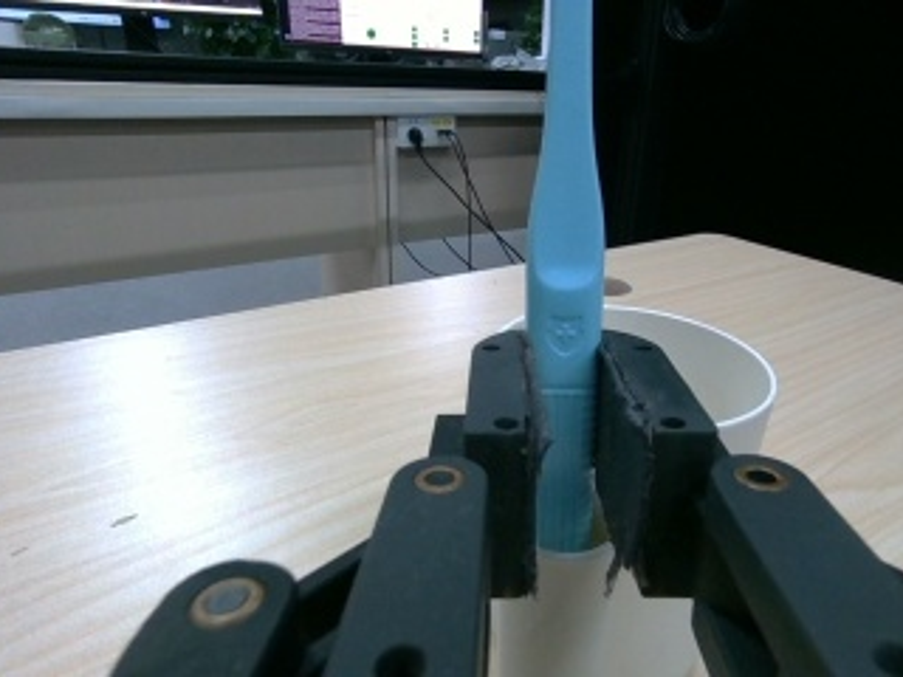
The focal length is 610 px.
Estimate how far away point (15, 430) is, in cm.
28.4
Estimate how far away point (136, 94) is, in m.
1.020
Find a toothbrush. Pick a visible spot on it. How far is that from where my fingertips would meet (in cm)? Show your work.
Where the fingertips would meet: pixel (565, 379), depth ~ 11.4 cm
Toothbrush: pixel (565, 260), depth ~ 9.4 cm
Ahead = object depth - fingertip depth = 9.4 - 11.4 = -2.0 cm
Right of the fingertips ~ -0.2 cm
Down from the fingertips ~ -1.9 cm
Distance = sqrt(ahead**2 + right**2 + down**2) = sqrt((-2.0)**2 + (-0.2)**2 + (-1.9)**2) = 2.8 cm
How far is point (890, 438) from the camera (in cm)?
32.0
